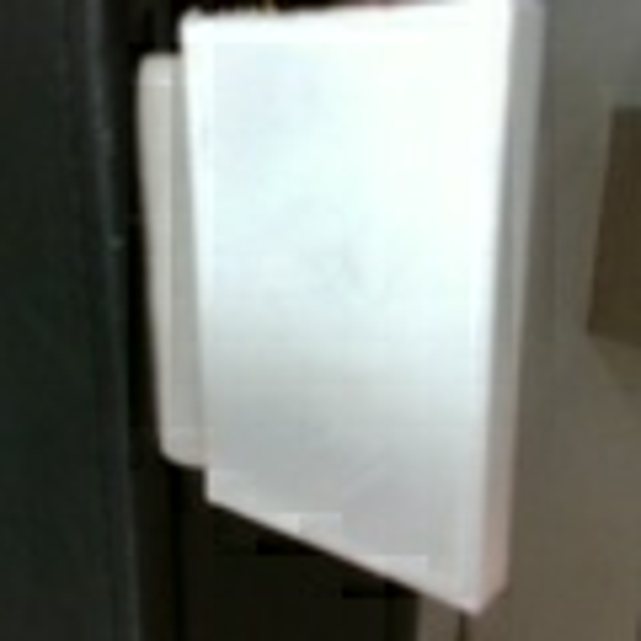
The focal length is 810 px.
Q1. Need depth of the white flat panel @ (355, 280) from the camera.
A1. 6.2 centimeters

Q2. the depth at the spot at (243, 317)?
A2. 7.0 centimeters

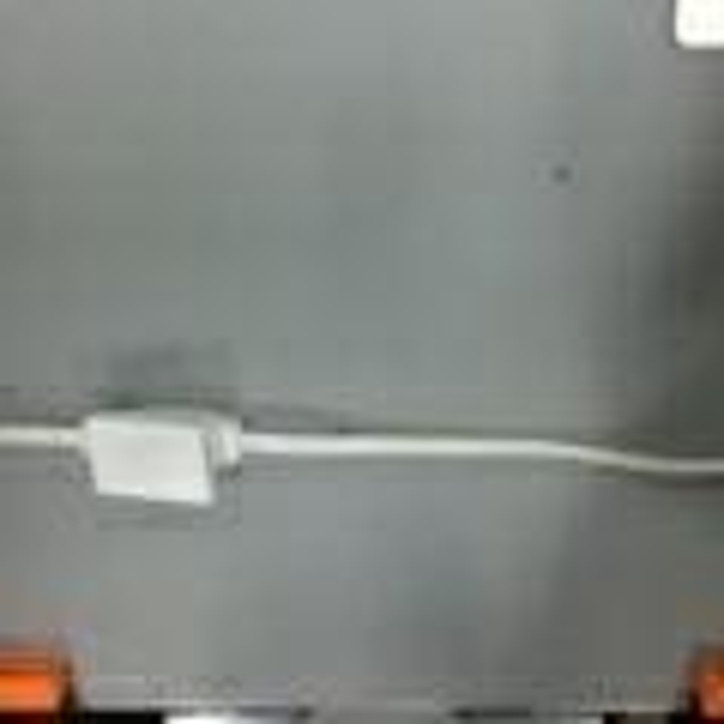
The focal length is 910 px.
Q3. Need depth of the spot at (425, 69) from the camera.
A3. 29.8 centimeters

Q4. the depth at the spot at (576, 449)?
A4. 34.3 centimeters

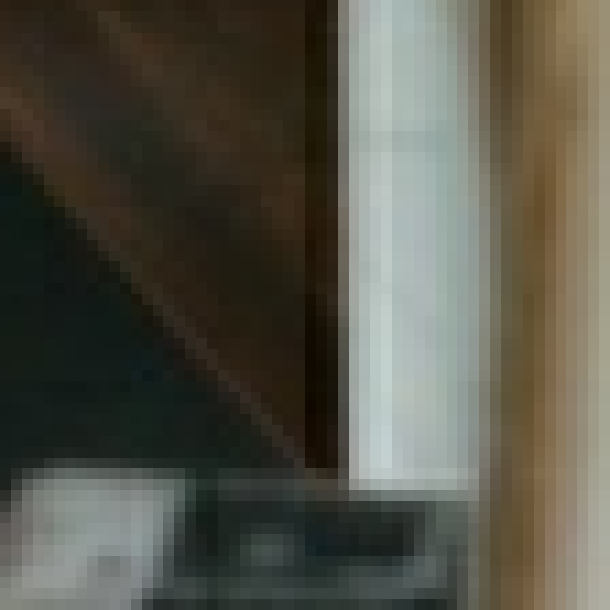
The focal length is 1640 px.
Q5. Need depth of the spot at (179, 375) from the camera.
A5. 61.8 centimeters

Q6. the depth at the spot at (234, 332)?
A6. 36.2 centimeters

